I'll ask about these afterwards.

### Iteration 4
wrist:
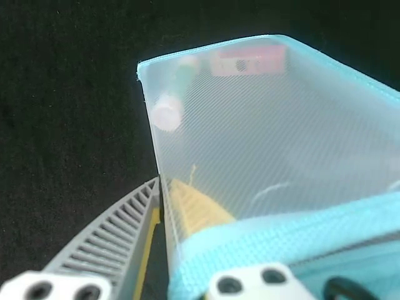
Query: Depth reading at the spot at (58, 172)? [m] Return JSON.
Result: {"result_m": 0.261}
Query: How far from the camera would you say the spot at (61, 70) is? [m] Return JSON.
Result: {"result_m": 0.257}
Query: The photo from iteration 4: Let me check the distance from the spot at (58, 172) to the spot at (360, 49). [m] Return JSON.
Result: {"result_m": 0.297}
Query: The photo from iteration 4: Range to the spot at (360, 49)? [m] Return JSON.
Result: {"result_m": 0.256}

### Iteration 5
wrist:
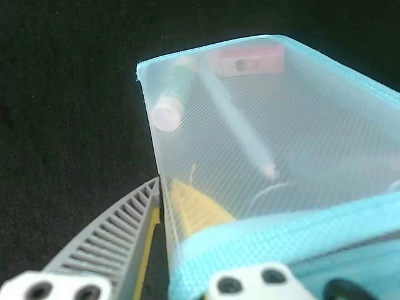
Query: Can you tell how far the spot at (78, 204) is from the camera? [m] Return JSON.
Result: {"result_m": 0.273}
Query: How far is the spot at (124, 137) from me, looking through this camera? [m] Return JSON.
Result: {"result_m": 0.270}
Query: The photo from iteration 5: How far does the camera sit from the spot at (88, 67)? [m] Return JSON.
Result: {"result_m": 0.302}
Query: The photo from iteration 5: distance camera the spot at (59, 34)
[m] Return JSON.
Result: {"result_m": 0.310}

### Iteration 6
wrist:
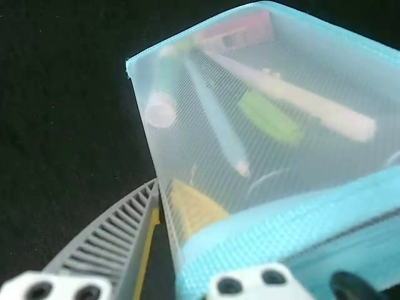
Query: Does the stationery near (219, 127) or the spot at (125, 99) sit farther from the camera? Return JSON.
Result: {"result": "spot at (125, 99)"}
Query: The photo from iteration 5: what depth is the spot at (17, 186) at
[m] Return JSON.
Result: {"result_m": 0.273}

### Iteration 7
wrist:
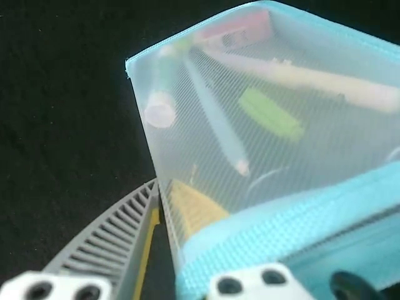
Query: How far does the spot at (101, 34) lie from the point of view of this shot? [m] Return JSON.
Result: {"result_m": 0.302}
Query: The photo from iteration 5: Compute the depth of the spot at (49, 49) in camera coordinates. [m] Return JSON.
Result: {"result_m": 0.309}

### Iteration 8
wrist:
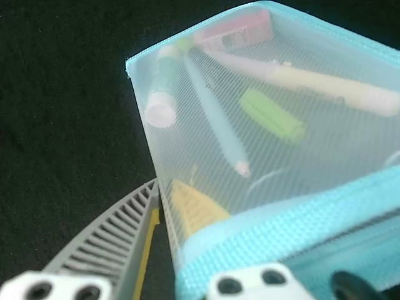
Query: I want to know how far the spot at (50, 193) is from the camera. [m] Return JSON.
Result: {"result_m": 0.291}
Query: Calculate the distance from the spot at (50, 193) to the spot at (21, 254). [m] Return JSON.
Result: {"result_m": 0.079}
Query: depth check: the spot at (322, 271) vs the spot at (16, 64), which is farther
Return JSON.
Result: {"result": "spot at (16, 64)"}
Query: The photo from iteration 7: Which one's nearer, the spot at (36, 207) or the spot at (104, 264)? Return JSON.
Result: {"result": "spot at (104, 264)"}

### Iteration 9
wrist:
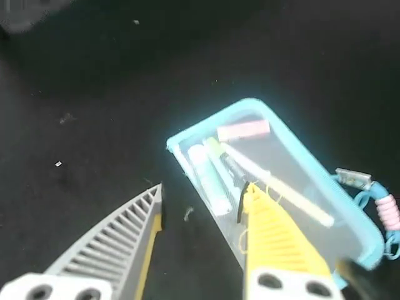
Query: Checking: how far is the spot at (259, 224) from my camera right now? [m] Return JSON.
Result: {"result_m": 0.101}
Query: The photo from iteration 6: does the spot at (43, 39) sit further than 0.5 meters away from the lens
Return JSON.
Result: {"result": false}
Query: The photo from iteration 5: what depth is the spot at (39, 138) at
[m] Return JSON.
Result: {"result_m": 0.275}
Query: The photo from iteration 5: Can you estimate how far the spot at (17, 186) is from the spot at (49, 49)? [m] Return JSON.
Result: {"result_m": 0.149}
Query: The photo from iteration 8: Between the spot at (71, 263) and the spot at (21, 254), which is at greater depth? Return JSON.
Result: {"result": "spot at (21, 254)"}
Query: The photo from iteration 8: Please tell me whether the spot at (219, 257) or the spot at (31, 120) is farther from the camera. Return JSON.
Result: {"result": "spot at (31, 120)"}
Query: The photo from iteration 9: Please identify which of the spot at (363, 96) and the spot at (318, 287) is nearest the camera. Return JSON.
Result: {"result": "spot at (318, 287)"}
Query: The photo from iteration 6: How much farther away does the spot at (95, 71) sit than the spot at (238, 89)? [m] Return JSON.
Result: {"result_m": 0.085}
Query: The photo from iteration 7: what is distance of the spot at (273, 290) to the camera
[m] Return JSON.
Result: {"result_m": 0.071}
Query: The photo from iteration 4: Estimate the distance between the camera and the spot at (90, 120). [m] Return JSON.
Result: {"result_m": 0.255}
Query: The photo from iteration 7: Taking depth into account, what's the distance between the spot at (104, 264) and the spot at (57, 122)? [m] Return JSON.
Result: {"result_m": 0.250}
